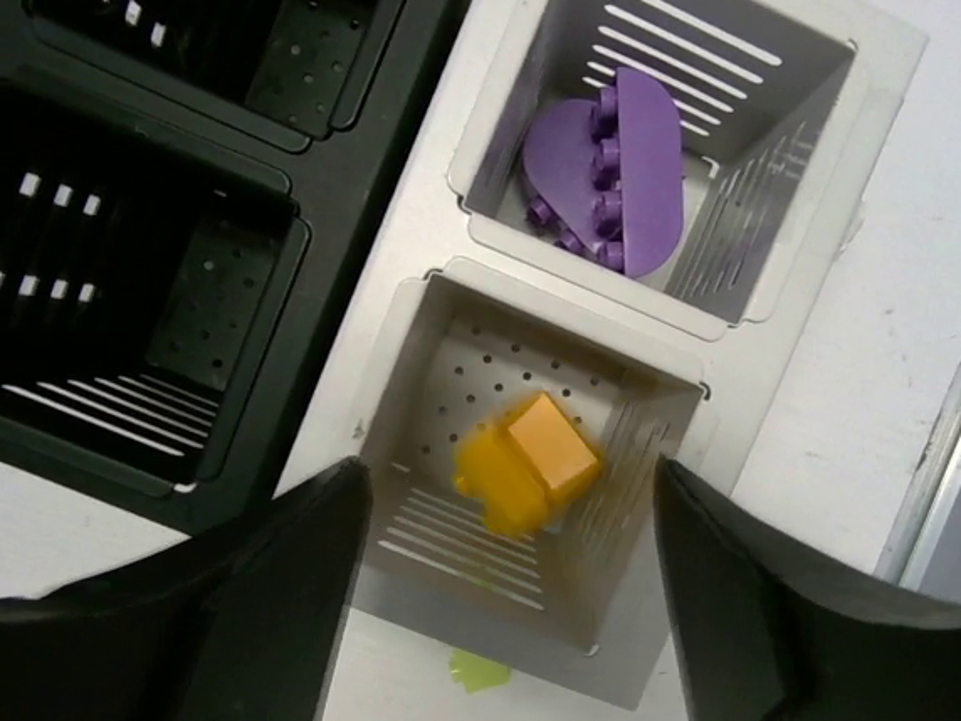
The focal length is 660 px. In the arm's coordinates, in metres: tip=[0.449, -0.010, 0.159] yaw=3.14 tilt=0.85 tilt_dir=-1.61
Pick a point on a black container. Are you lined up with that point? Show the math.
Black container: pixel (207, 138)
Going straight down, the gripper lands at: (510, 437)
Error right in the picture ≈ -0.072 m
Error up in the picture ≈ 0.078 m
Picture right, in the arm's axes = (cos(yaw), sin(yaw)) = (cos(3.14), sin(3.14)) = (-1.000, 0.002)
Picture up, in the arm's axes = (-sin(yaw), cos(yaw)) = (-0.002, -1.000)
Move = error right × picture right + error up × picture up = -0.072 × (-1.000, 0.002) + 0.078 × (-0.002, -1.000) = (0.072, -0.078) m
Target = tip + move = (0.449, -0.010) + (0.072, -0.078) = (0.521, -0.088) m
Length of the move = √(0.072² + (-0.078)²) = 0.106 m
Lined up (within 0.02 m)? 0.106 ≥ 0.02, so no
